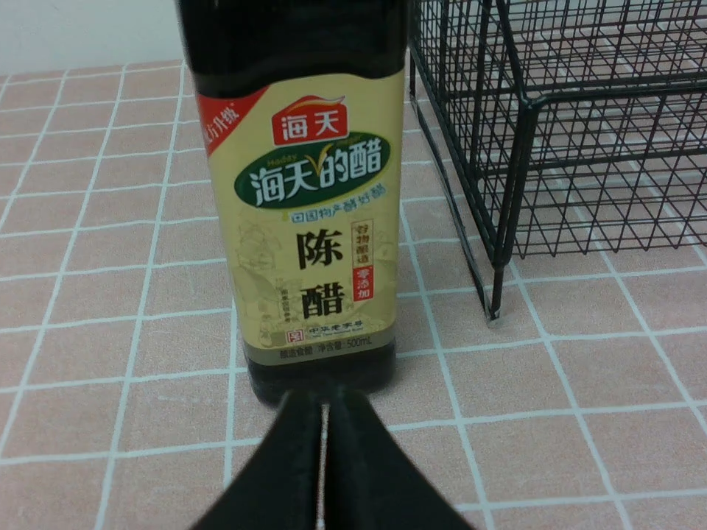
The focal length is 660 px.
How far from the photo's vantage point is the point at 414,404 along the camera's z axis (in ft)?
0.960

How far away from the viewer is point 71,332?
1.072 feet

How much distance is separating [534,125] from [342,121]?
8.3 cm

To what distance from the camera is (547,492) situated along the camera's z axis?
0.261 meters

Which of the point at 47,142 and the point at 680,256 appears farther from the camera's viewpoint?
the point at 47,142

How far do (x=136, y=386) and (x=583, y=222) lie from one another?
0.842 ft

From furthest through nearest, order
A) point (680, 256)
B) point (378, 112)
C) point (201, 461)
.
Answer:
point (680, 256)
point (201, 461)
point (378, 112)

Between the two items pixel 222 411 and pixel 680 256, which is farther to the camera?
pixel 680 256

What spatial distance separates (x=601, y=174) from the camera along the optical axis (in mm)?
408

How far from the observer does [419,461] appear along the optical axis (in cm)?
27.1

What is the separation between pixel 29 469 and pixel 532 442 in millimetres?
208

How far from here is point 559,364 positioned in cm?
30.9

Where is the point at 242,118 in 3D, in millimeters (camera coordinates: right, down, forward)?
(-33, -44, 200)

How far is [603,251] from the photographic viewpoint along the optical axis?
367 millimetres

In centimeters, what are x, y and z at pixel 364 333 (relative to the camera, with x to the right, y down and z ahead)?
(0.5, 2.8, 27.4)

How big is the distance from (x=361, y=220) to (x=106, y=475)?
14.9 centimetres

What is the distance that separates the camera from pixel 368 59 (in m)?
0.198

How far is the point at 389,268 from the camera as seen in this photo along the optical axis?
0.258 metres

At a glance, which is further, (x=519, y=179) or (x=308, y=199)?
(x=519, y=179)

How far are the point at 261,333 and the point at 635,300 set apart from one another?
192mm

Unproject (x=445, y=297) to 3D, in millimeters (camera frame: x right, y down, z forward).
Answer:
(47, 16, 343)

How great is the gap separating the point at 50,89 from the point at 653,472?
494mm

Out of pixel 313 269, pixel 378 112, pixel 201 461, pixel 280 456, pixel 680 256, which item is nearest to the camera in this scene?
pixel 280 456
